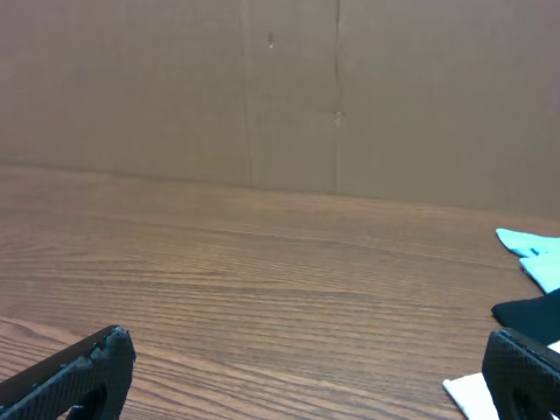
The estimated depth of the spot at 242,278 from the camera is 17 inches.
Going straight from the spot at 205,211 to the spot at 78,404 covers 21 inches.
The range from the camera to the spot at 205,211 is 24 inches.
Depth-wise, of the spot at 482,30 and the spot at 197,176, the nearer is the spot at 482,30.
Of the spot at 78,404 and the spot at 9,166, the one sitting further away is the spot at 9,166.
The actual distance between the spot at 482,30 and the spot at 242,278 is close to 17 inches.
